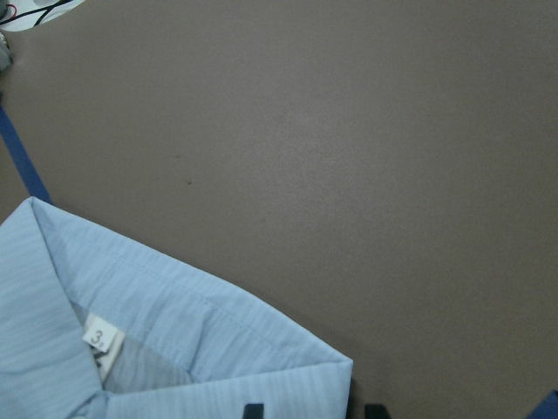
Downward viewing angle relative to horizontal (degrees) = 61
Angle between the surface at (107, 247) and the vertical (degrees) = 87
